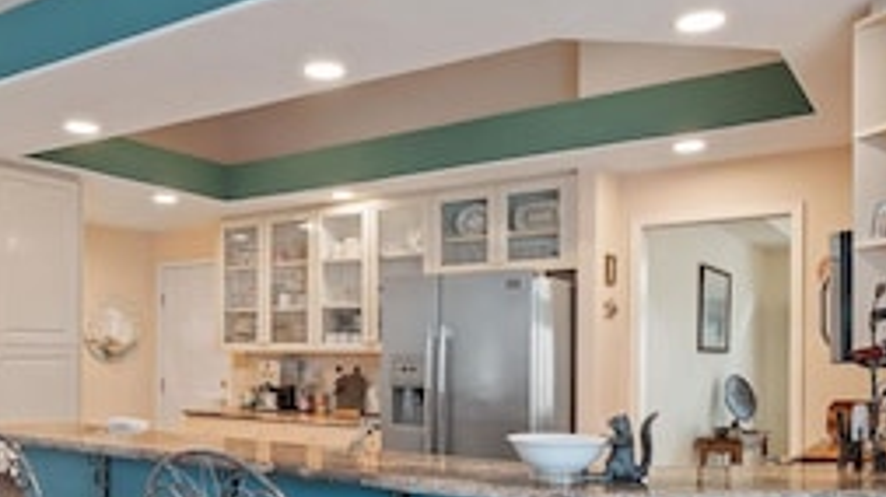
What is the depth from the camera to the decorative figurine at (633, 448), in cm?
172.9
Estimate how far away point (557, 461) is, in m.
1.72
